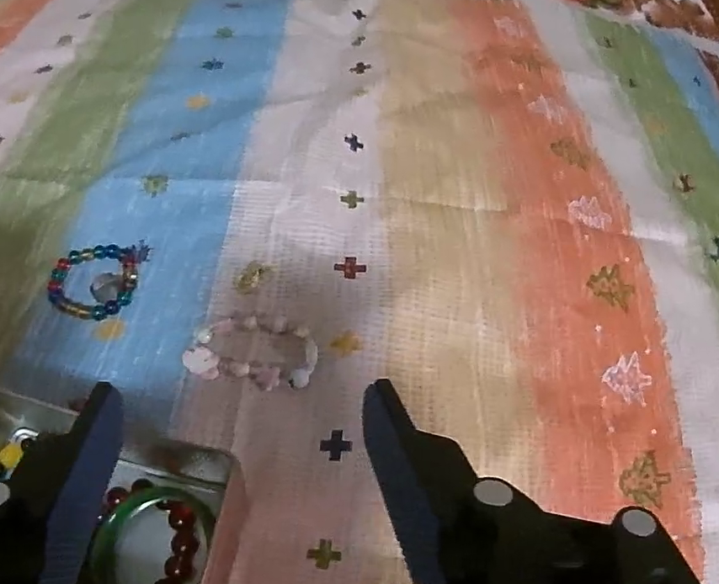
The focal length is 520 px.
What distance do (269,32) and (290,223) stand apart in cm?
26.7

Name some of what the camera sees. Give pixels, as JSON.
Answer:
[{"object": "green bangle", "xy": [112, 530]}, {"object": "pale pink bead bracelet", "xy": [253, 356]}, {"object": "dark red bead bracelet", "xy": [182, 549]}, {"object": "multicoloured bead bracelet", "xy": [93, 282]}]

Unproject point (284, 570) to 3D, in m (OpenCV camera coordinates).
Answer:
(-0.030, 0.133, 0.220)

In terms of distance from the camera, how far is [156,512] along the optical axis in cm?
22.6

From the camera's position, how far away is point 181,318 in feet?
0.96

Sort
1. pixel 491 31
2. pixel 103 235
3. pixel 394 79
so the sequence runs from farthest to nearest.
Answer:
pixel 491 31 > pixel 394 79 > pixel 103 235

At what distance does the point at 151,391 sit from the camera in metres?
0.27

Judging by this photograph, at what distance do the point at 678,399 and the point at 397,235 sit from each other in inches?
8.87

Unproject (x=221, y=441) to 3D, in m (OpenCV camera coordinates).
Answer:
(-0.070, 0.079, 0.256)

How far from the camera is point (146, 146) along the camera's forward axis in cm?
37.5

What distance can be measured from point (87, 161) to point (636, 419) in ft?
1.44

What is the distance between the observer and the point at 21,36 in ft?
1.55

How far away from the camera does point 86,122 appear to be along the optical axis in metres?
0.39

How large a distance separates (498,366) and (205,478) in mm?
174

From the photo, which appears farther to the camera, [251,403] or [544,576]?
[251,403]

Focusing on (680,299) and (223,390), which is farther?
(680,299)

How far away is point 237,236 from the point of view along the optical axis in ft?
1.08

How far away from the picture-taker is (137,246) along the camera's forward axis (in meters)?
0.32
